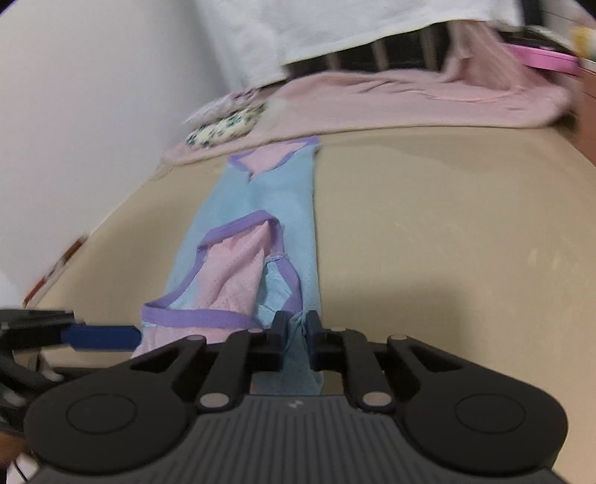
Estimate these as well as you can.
depth to the white sheet near (335, 29): 512 millimeters.
can see the pink blanket: Yes.
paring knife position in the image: Paring knife not visible.
